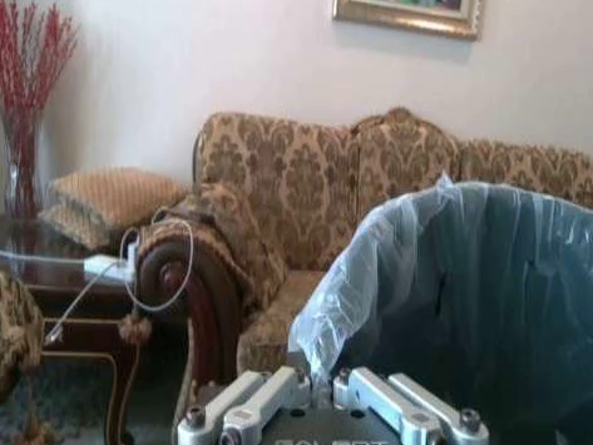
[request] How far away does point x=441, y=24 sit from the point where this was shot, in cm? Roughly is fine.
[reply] 219 cm
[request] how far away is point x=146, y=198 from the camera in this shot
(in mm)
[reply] 1687 mm
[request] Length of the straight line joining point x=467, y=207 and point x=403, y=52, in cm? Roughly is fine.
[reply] 213 cm
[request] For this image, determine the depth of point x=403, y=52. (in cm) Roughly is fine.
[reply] 220 cm
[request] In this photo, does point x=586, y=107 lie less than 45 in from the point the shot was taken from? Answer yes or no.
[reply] No
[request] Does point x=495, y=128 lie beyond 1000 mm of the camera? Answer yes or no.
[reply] Yes
